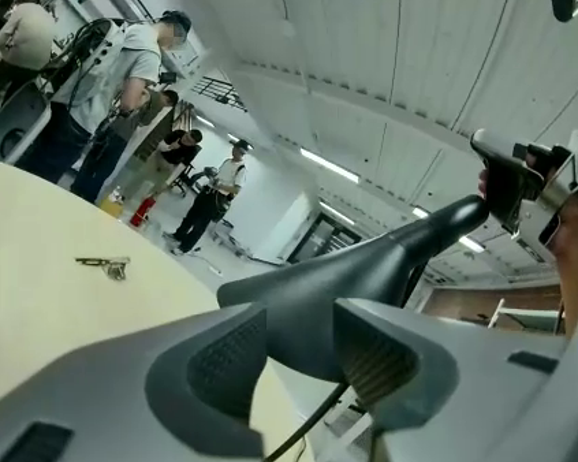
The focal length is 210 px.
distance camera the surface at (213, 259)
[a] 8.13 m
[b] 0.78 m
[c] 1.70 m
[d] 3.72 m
[d]
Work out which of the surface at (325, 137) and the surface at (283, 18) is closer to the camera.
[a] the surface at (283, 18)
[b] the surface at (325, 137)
[a]
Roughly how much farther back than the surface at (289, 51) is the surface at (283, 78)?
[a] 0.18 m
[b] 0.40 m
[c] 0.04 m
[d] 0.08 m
[b]
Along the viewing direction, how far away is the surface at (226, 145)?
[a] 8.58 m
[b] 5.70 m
[b]
